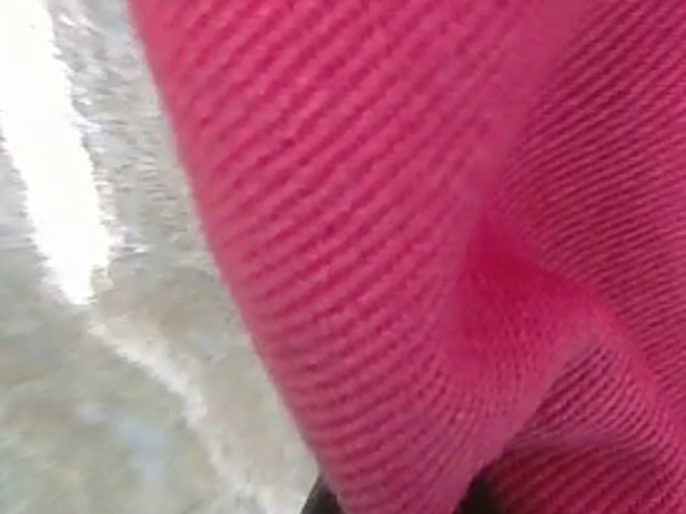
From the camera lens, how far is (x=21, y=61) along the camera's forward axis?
4.78 inches

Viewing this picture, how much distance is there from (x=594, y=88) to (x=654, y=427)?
38 millimetres

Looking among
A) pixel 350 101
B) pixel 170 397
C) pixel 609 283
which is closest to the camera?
pixel 350 101

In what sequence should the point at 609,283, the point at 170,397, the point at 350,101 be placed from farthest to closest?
the point at 170,397, the point at 609,283, the point at 350,101

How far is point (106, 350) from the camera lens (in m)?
0.142

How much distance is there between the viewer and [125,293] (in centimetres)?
13.7

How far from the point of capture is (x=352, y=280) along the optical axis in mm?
75

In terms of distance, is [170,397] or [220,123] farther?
[170,397]

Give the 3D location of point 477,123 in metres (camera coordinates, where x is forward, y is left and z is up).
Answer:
(0.077, -0.011, 0.011)

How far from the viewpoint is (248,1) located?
71 millimetres

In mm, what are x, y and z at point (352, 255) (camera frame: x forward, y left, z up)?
(75, -1, 0)

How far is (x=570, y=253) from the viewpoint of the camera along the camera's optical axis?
0.117m

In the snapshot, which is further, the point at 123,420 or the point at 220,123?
the point at 123,420

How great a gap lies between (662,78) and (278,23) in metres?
0.057

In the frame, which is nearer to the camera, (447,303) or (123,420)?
(447,303)

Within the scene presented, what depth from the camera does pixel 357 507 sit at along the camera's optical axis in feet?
0.267

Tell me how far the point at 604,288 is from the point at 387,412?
5.1 cm

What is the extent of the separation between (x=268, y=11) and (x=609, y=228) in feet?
0.200

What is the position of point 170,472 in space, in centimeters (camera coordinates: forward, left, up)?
(15.2, 2.6, -3.2)

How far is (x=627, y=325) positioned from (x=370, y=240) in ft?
0.189

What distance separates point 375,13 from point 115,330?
8.2 cm

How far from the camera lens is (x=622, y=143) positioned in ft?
0.369

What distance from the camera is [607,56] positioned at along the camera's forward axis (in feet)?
0.354
